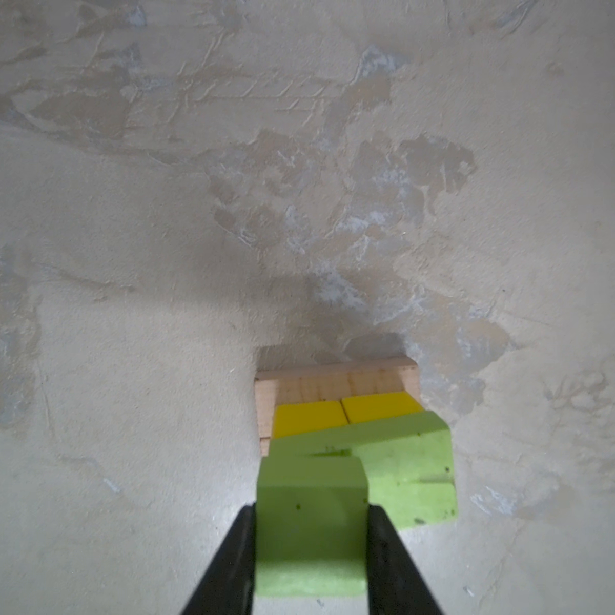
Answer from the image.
Relative to the hand, does the yellow cube at column 378, row 406 fall on the left or right? Answer in a sentence. For the yellow cube at column 378, row 406, it's right.
Find the distance between the green block at column 313, row 492 and the camera. Measure in m. Tell me briefly. 0.089 m, roughly.
Where does the green block at column 313, row 492 sit laterally compared with the fingertips? Measure in m. Tell me briefly. Close to 0.001 m to the right.
Distance from the jaw tips to the yellow cube at column 378, row 406 along the approach axis? Measure in m. Tell me briefly. Something like 0.046 m.
